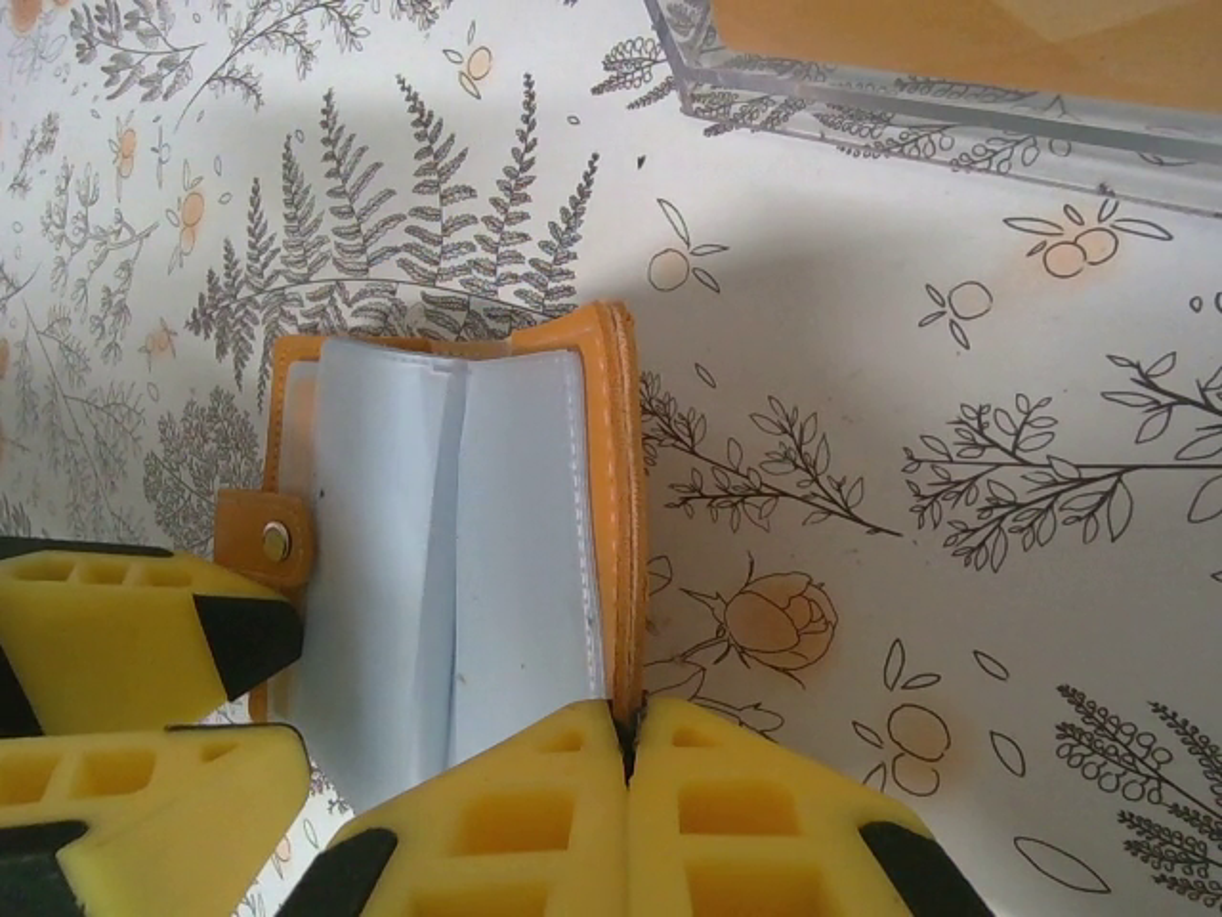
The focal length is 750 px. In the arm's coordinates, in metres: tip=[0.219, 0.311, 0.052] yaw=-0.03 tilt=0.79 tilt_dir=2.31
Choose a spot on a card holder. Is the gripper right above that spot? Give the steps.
Card holder: at (615, 495)
Spot straight below the gripper: (755, 686)
Gap right in the picture: about 0.000 m
Gap up in the picture: about 0.030 m
Picture right, in the arm's axes = (cos(yaw), sin(yaw)) = (cos(-0.03), sin(-0.03)) = (1.000, -0.030)
Picture up, in the arm's axes = (-sin(yaw), cos(yaw)) = (0.030, 1.000)
Move = gap right * picture right + gap up * picture up = 0.000 * (1.000, -0.030) + 0.030 * (0.030, 1.000) = (0.001, 0.030) m
Target = tip + move = (0.219, 0.311) + (0.001, 0.030) = (0.220, 0.341) m
Length of the move = sqrt(0.001^2 + 0.030^2) = 0.030 m
Lined up (within 0.02 m)? 0.030 >= 0.02, so no
